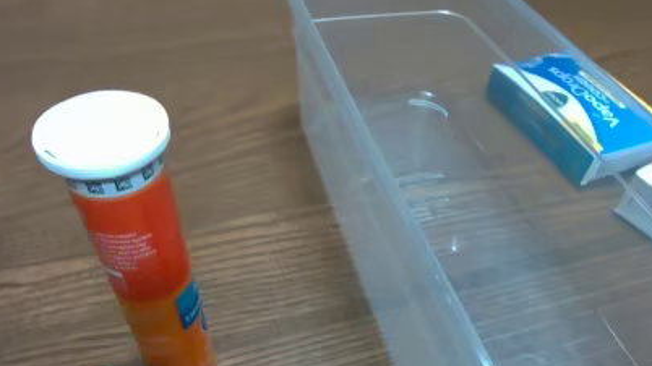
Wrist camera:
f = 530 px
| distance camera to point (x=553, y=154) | 29 cm |
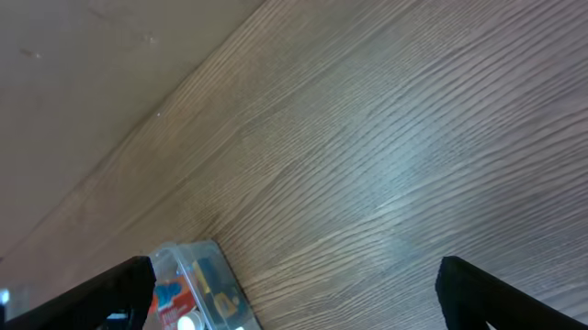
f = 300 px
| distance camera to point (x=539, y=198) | 33 cm |
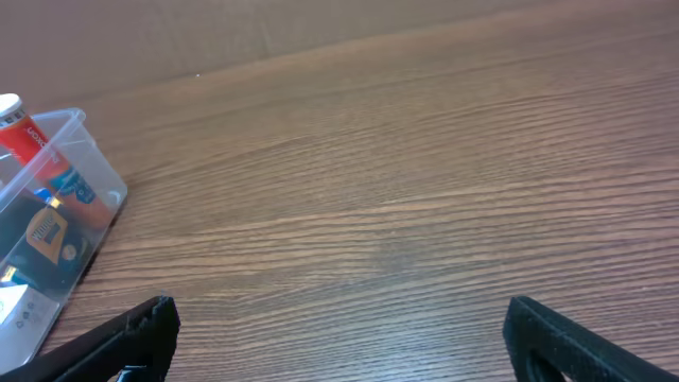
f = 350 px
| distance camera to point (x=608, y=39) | 43 cm |
